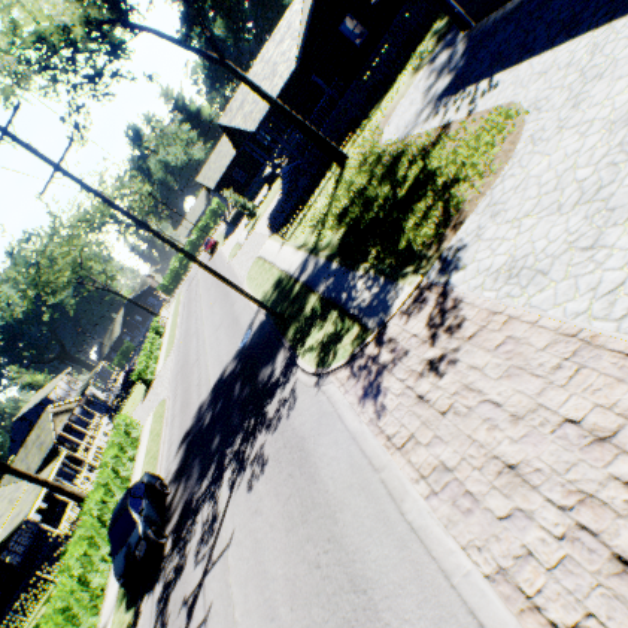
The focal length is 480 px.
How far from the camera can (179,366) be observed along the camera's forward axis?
33919 millimetres

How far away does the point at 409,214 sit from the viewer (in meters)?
14.2

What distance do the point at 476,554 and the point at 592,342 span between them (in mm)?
3056

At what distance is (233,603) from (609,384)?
8220 millimetres

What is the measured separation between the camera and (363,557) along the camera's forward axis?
284 inches

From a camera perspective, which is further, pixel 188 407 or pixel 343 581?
pixel 188 407

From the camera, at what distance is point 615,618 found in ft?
13.9

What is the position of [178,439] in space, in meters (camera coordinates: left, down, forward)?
(6.55, 6.06, 21.83)

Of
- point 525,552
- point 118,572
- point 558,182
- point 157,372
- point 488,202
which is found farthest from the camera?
point 157,372

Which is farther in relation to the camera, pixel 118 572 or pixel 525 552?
pixel 118 572

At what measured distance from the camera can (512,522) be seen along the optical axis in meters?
5.59

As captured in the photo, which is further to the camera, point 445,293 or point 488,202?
point 488,202

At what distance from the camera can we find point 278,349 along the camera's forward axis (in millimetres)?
17030

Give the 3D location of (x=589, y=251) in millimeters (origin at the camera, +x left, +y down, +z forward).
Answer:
(-3976, -846, 7490)

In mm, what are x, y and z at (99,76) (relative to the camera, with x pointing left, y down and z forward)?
(10309, -11090, 23319)

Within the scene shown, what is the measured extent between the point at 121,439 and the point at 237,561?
21131 millimetres

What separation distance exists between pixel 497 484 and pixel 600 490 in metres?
1.25

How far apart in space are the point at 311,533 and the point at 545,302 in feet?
18.6

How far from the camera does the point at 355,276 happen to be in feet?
47.7

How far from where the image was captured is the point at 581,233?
25.9ft

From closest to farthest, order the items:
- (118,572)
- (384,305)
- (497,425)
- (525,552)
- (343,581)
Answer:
1. (525,552)
2. (497,425)
3. (343,581)
4. (384,305)
5. (118,572)

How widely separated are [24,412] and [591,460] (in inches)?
2796

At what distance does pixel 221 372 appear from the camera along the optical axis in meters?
22.2
